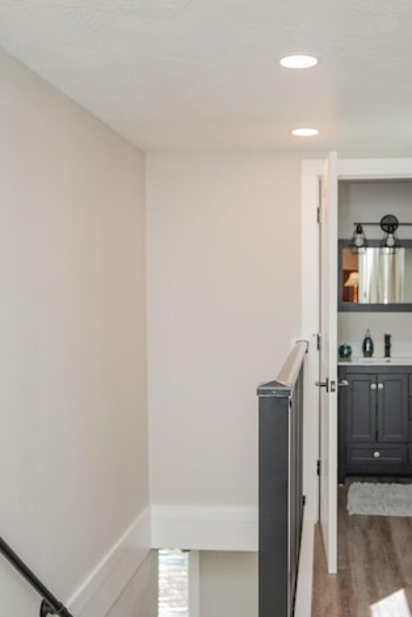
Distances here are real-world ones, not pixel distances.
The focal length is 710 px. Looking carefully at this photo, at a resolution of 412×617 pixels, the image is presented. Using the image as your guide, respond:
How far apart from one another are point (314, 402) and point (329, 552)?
46.9 inches

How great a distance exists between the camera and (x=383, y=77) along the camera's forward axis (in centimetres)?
291

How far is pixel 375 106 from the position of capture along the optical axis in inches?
134

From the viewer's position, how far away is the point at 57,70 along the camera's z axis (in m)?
2.92

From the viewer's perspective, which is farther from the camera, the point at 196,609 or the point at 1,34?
the point at 196,609

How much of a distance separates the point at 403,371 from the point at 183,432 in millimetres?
1655

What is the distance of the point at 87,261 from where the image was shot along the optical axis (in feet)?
11.9

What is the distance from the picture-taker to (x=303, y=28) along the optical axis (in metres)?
2.34

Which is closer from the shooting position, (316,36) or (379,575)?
(316,36)

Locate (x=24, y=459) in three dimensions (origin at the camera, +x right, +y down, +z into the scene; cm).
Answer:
(-71, 59, 286)

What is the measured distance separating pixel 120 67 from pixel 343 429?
3.27 m

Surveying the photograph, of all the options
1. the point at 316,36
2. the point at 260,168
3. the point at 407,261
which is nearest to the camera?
the point at 316,36

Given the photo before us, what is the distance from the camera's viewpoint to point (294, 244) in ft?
15.3

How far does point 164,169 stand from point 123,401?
1576mm

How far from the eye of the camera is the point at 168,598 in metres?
5.13

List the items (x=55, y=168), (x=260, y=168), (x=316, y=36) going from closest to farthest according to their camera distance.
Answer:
1. (x=316, y=36)
2. (x=55, y=168)
3. (x=260, y=168)

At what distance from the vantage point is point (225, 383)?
15.6 feet

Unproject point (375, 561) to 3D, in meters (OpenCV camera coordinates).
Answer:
(0.93, 1.38, 3.82)

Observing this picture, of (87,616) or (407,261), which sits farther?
(407,261)

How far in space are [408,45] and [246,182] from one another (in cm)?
225

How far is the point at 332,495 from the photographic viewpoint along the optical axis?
3.56 meters

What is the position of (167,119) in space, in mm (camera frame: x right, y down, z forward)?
(-197, -994, 3776)

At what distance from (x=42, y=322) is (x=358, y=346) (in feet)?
10.5
